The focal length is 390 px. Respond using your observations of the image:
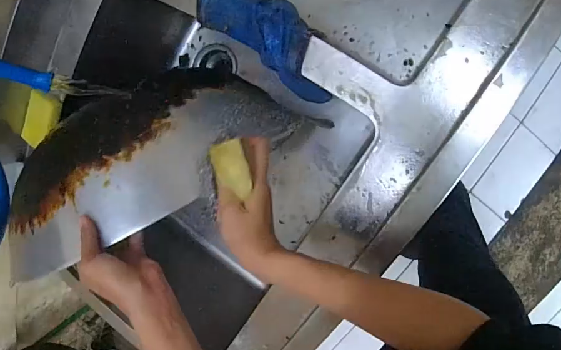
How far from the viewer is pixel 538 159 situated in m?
1.079

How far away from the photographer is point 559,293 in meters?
1.094

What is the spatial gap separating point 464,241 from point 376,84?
11.49 inches

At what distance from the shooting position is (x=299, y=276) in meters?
0.353

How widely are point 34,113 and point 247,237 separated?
52.7cm

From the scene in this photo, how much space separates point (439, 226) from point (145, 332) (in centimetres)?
50.2

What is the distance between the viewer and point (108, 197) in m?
0.378

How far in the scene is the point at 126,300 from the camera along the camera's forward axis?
0.319 m

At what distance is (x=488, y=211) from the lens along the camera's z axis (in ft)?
3.803

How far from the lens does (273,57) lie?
0.480m

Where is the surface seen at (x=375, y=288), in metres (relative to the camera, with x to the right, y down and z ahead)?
(0.089, 0.104, 0.339)

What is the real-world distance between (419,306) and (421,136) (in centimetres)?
21.1

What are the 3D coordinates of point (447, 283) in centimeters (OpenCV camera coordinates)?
(26.1, 16.0, 54.1)

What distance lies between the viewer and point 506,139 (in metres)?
1.093

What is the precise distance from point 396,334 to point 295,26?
372 mm

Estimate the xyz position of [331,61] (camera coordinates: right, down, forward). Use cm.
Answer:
(6.2, -14.2, 45.7)

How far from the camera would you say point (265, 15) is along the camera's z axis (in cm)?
46.6
